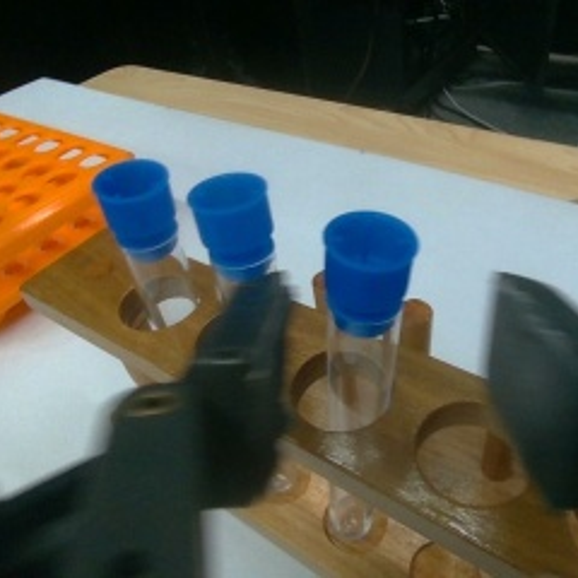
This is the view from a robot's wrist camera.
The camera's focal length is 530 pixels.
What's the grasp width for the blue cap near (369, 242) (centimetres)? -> 1.4 centimetres
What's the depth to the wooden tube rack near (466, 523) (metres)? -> 0.092 metres
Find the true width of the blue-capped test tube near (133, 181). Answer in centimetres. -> 1.3 centimetres
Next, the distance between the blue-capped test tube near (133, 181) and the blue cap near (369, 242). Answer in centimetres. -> 6.0 centimetres
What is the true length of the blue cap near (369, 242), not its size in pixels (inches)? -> 0.9 inches
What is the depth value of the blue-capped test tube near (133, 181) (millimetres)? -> 117 millimetres
